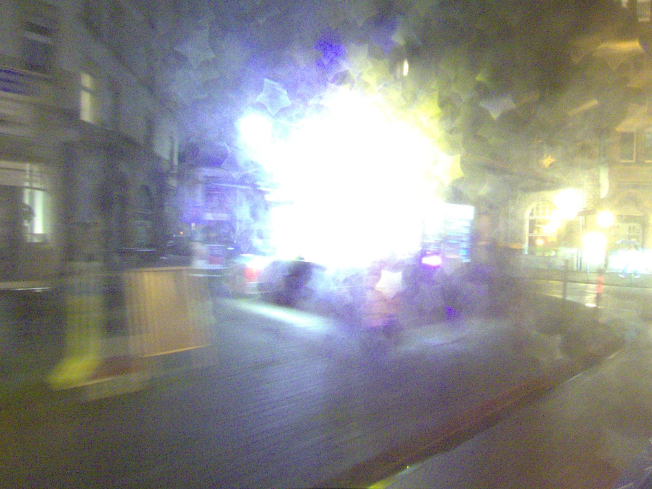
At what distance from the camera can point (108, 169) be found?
16914 millimetres

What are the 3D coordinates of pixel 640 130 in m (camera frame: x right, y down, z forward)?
(15.45, -5.39, 19.38)

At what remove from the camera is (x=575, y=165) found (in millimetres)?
20586

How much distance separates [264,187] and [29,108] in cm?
612

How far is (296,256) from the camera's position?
8611 mm

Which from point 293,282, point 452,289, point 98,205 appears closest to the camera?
point 452,289

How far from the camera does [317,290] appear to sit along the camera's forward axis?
327 inches

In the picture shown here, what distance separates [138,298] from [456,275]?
232 inches

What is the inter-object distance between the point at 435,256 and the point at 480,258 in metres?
1.40

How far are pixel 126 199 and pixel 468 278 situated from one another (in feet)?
56.2

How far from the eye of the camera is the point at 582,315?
7.79 m

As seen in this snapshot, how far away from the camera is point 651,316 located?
8.40 m

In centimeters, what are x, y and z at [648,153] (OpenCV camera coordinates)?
(1573, -425, 1924)

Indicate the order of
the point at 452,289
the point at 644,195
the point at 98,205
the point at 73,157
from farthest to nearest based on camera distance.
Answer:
the point at 644,195, the point at 98,205, the point at 73,157, the point at 452,289

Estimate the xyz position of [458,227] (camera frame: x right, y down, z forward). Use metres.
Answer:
(2.77, -0.33, 8.39)

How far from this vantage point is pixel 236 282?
969cm

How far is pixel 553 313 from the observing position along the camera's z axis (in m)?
7.80

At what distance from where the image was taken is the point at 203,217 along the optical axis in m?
14.6

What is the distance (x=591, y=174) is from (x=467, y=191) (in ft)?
54.4

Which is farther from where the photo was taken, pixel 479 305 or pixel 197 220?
pixel 197 220

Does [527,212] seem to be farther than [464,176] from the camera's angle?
Yes

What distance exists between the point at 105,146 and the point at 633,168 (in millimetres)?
24065

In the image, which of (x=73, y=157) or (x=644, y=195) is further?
(x=644, y=195)
